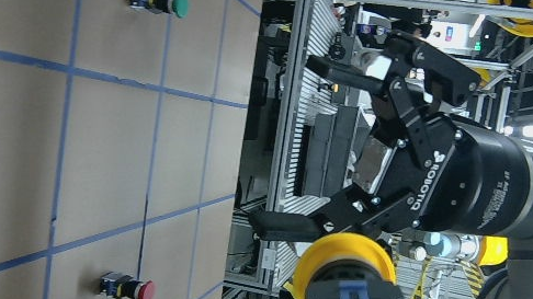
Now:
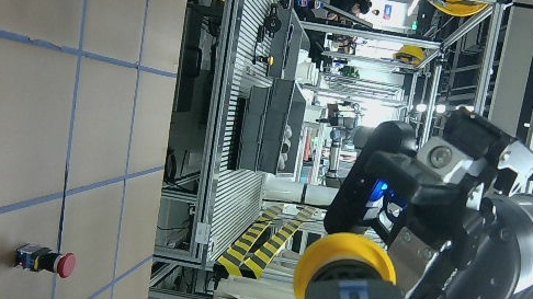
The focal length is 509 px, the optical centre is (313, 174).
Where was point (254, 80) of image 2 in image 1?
[320, 107]
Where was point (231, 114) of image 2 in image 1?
[297, 141]
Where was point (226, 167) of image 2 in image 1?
[292, 193]
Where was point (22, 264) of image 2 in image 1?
[106, 291]
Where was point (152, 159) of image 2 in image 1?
[224, 187]
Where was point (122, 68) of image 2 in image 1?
[198, 101]
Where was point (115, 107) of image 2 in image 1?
[191, 139]
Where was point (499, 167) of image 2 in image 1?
moved
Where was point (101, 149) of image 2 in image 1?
[178, 179]
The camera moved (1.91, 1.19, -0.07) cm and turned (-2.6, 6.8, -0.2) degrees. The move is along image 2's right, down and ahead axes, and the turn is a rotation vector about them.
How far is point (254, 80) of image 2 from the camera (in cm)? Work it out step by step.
In image 1: (320, 107)
Lens distortion: small
With the camera's turn undone = (320, 107) rotated by (2.6, -6.8, 0.2) degrees = (259, 83)
Parallax in x = 259 - 254 = 5 px, too small to triangulate
Depth ≈ 229.2 cm
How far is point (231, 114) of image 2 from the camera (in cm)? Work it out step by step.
In image 1: (297, 141)
Lens distortion: small
With the camera's turn undone = (297, 141) rotated by (2.6, -6.8, 0.2) degrees = (236, 117)
Parallax in x = 236 - 231 = 5 px, too small to triangulate
Depth ≈ 199.6 cm
